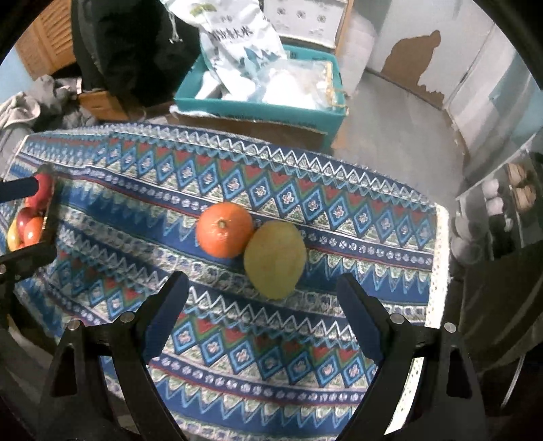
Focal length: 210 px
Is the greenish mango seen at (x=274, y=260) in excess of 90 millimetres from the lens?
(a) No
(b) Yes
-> b
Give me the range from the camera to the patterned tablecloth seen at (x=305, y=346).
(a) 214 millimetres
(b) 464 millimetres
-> a
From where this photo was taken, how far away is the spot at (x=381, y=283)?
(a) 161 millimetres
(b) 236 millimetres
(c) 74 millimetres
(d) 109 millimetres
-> b
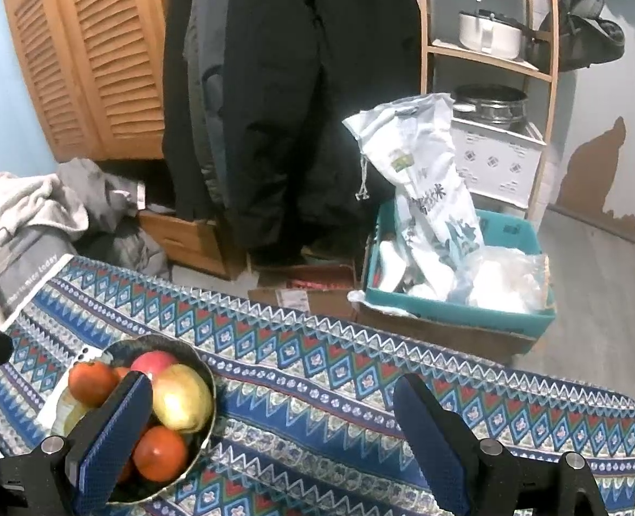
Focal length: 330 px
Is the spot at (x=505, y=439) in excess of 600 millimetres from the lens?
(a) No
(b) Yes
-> a
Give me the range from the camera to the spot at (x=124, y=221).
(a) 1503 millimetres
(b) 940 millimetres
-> b
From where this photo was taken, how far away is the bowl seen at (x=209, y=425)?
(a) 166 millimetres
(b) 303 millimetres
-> b
